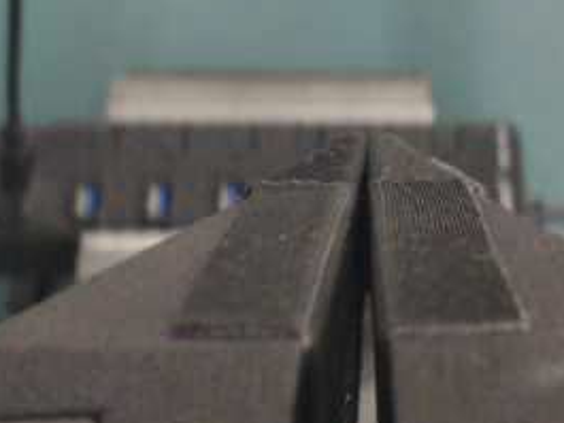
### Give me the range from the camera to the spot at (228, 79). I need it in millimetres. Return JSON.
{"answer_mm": 435}

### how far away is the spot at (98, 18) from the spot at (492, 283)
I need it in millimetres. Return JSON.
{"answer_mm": 453}

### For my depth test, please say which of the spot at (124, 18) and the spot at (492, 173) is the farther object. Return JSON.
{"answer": "spot at (124, 18)"}

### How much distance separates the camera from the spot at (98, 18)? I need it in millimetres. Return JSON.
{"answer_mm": 535}

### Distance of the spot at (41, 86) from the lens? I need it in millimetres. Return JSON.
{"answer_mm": 512}

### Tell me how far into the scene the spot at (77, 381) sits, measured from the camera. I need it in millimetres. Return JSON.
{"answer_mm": 85}

